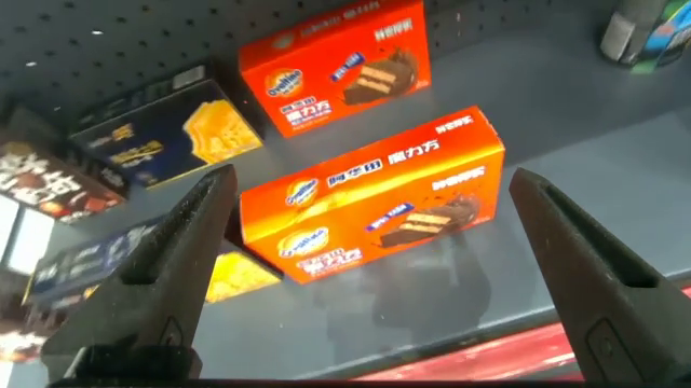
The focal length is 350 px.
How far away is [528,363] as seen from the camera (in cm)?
26.6

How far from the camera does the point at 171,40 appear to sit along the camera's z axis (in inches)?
13.00

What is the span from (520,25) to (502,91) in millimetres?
98

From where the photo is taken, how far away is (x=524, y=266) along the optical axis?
0.274 metres

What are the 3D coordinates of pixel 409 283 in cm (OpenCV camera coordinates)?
(5.2, 6.9, 29.1)

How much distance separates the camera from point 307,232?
24.1cm

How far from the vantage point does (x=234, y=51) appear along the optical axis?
35.5 centimetres

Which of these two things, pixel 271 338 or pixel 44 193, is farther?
pixel 44 193

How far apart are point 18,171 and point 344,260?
344 millimetres

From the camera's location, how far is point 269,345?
300mm

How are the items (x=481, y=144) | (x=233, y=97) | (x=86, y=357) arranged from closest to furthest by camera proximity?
1. (x=86, y=357)
2. (x=481, y=144)
3. (x=233, y=97)

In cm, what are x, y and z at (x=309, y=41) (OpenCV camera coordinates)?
(-3.4, -14.6, 32.3)

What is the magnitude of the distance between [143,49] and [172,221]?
1.041 ft

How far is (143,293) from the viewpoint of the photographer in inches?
2.92

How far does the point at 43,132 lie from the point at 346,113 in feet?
1.018

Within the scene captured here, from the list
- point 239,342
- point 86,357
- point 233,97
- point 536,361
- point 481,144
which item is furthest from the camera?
point 233,97

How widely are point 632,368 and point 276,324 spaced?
0.272 metres

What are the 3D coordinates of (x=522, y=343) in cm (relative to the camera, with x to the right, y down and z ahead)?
(12.7, 10.4, 25.6)

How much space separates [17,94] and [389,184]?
0.376 m

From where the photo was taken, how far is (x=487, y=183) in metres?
0.244

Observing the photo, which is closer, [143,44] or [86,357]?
[86,357]

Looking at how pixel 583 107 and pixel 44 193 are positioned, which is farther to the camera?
pixel 44 193

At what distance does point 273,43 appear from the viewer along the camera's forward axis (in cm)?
33.7
